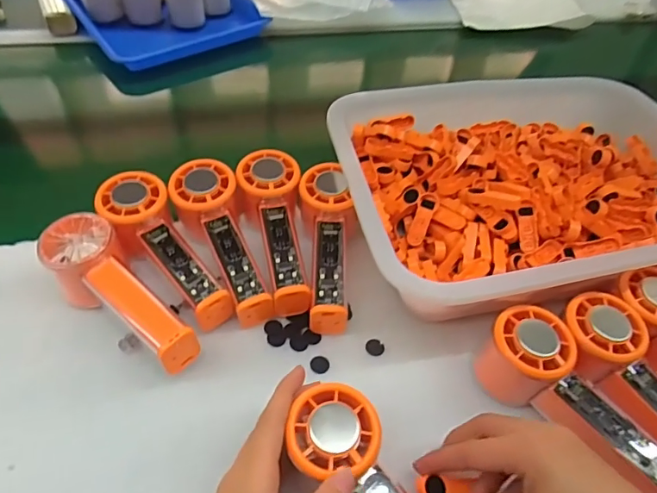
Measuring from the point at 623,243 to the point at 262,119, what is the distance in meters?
2.616

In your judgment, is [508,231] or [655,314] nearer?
[655,314]

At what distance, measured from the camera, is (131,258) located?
1.385 feet

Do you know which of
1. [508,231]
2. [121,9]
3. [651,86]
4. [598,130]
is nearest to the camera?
[508,231]

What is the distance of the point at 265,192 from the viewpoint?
1.410ft

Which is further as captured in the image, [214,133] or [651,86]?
[214,133]

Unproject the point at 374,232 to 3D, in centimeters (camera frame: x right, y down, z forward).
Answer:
(3.5, -1.1, 36.3)

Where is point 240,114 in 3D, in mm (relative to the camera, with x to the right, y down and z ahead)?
(-516, -781, 2838)

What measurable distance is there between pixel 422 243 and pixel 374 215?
0.087m

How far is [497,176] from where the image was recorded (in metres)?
0.468

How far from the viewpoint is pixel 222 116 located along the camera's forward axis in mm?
2794

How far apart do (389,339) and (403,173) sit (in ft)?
0.550

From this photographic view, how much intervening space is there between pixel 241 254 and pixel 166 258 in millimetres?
60

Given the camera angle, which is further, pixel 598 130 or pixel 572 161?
pixel 598 130

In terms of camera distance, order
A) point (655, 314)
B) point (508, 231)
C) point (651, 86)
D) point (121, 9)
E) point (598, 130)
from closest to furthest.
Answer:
point (655, 314), point (508, 231), point (598, 130), point (121, 9), point (651, 86)

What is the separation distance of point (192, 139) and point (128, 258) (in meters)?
2.525

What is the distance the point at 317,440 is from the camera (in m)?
0.279

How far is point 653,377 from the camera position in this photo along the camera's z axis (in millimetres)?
342

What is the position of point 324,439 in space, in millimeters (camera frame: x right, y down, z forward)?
(-2, 112, 280)

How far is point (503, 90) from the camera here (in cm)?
63.7

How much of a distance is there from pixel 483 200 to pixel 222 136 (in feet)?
8.584

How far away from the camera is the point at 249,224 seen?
0.468m

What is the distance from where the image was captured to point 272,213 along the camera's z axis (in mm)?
431
